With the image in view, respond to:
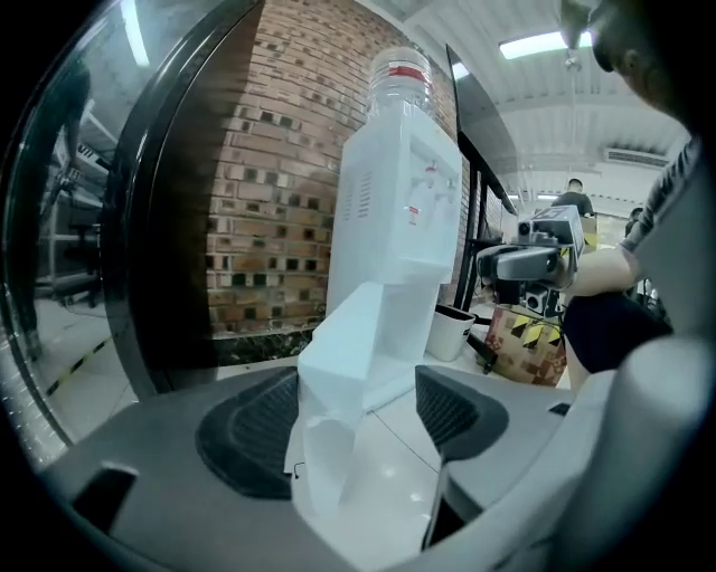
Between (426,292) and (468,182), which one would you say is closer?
(426,292)

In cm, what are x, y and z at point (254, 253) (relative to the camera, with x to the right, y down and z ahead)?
(-36.0, -10.4, 53.2)

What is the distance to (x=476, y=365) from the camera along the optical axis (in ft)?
2.291

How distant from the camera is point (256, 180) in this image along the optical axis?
1.569 feet

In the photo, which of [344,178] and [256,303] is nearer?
[344,178]

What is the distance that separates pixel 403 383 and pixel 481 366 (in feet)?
1.606

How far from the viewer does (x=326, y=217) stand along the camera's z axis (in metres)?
0.655

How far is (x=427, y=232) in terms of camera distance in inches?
17.53

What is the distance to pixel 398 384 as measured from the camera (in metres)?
0.535

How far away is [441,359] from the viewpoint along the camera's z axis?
751 mm

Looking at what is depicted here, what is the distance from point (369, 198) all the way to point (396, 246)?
0.479 ft

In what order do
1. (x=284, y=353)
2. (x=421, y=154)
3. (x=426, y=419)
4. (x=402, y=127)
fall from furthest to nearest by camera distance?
(x=284, y=353)
(x=421, y=154)
(x=402, y=127)
(x=426, y=419)

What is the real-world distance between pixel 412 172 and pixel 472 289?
3.530ft

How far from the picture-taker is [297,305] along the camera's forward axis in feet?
2.170

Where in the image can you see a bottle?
[402,73]

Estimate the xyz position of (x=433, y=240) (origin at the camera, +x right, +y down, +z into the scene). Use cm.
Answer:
(22.3, -12.5, 46.6)

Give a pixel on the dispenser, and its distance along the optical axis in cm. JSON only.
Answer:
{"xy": [397, 212], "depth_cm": 33.0}

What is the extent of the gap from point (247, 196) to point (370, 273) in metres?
0.494

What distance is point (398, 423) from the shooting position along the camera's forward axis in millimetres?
411
